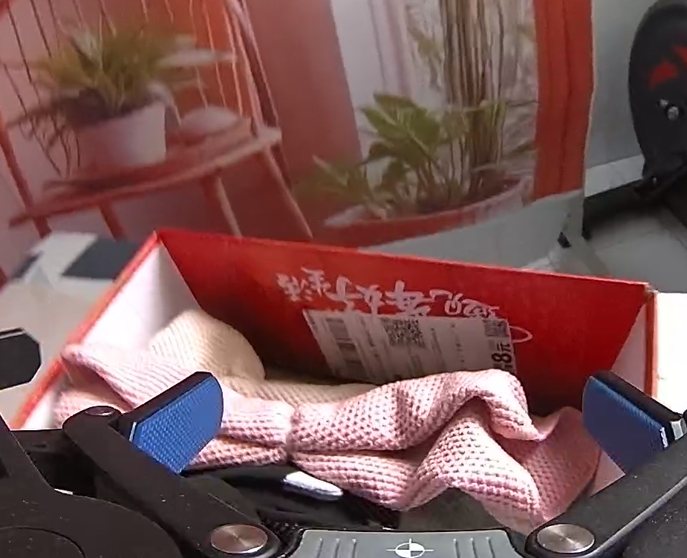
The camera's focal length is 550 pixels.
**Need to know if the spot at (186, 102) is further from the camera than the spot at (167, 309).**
Yes

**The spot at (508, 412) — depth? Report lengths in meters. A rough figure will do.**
Approx. 0.24 m

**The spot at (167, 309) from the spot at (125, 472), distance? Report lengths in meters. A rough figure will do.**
Approx. 0.31 m

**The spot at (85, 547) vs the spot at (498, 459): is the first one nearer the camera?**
Yes

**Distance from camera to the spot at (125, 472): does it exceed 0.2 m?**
No

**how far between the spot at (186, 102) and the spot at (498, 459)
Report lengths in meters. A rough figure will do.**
Approx. 0.67 m

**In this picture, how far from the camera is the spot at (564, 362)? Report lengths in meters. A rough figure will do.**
Approx. 0.29 m

